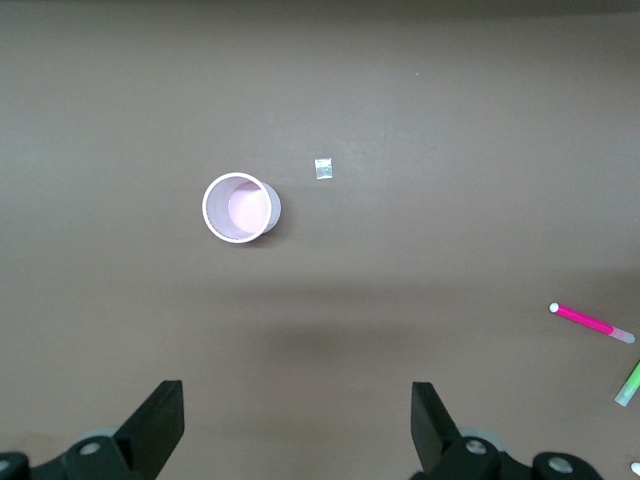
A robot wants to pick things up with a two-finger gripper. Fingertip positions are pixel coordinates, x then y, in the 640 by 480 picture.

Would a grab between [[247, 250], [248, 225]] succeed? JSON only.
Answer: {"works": true}

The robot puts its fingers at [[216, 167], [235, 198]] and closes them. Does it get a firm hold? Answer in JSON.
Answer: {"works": true}

